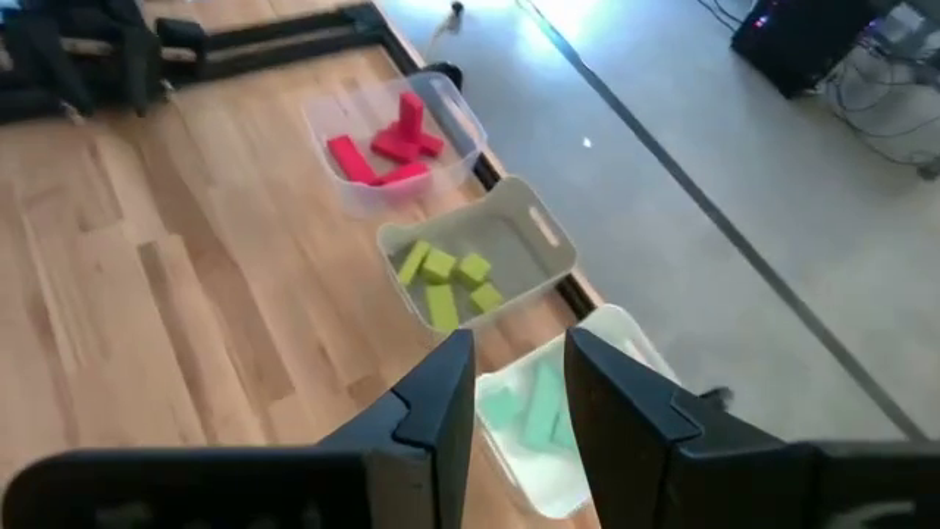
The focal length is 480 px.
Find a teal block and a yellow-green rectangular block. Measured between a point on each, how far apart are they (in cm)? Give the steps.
Teal block: pixel (547, 397), depth ≈ 51.5 cm
Yellow-green rectangular block: pixel (422, 247), depth ≈ 55.6 cm
Gap across the image ≈ 21.5 cm
Depth gap = 55.6 − 51.5 = 4.1 cm
Total distance = √(gap across the image² + depth gap²) = √(21.5² + 4.1²) = 21.9 cm
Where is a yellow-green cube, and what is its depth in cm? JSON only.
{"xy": [485, 296], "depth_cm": 54.3}
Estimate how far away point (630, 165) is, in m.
2.007
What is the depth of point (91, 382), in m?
0.450
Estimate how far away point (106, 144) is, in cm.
57.6
